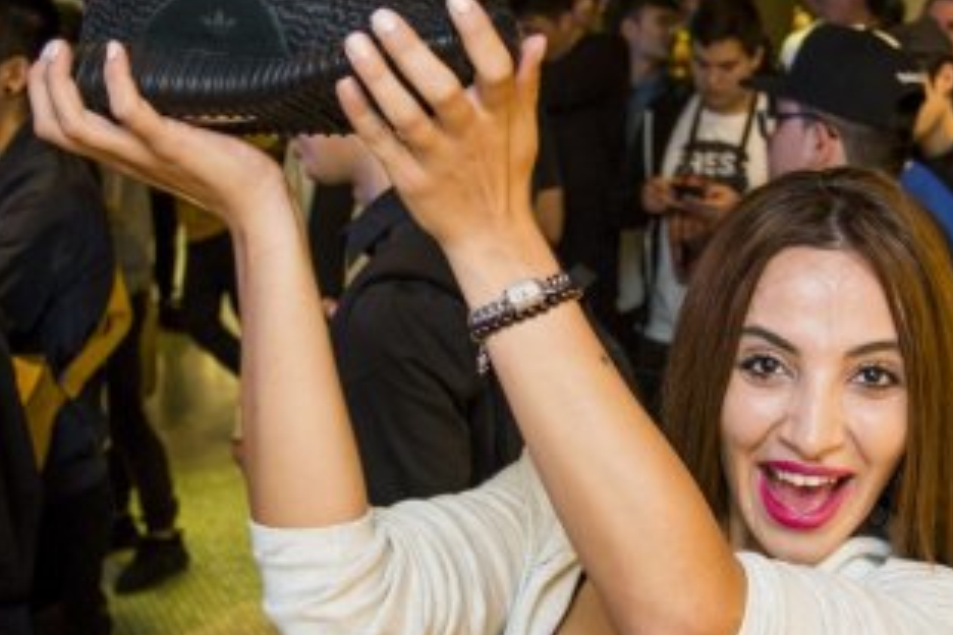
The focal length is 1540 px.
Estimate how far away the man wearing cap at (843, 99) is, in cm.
287.9
